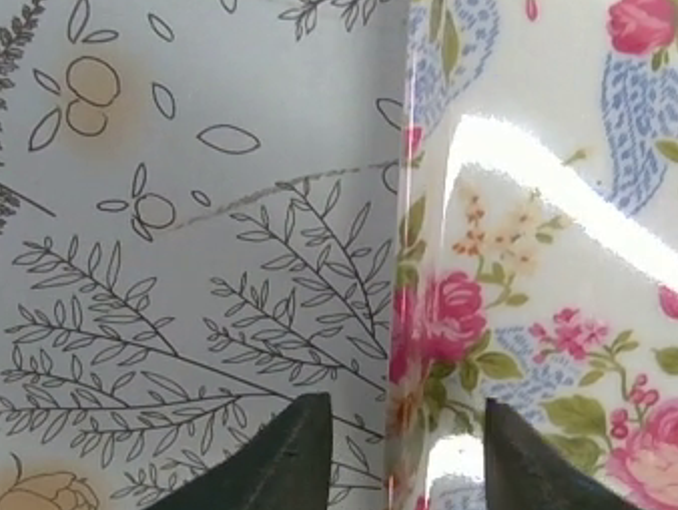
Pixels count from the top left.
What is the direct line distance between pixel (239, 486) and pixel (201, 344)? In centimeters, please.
6.1cm

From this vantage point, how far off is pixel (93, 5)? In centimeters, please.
14.0cm

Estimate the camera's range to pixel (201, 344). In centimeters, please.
15.5cm

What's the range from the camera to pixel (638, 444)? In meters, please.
0.163m

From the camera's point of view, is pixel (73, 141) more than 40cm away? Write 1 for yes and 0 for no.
0

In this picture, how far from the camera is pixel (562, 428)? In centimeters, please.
16.1cm

